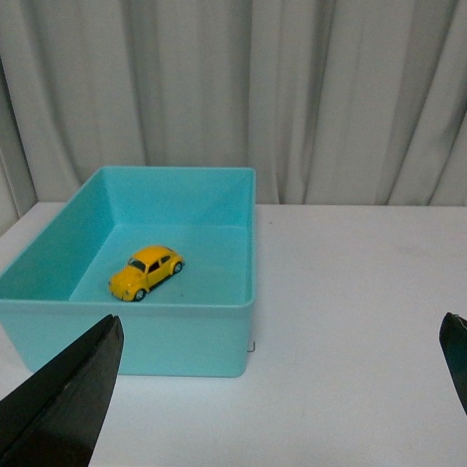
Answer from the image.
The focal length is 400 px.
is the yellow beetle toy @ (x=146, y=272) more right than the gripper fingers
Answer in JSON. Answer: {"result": false}
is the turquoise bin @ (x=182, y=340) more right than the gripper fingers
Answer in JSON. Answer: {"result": false}
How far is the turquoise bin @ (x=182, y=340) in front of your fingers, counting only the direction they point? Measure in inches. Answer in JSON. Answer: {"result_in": 7.2}
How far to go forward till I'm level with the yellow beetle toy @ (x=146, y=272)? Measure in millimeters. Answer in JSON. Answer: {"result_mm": 311}
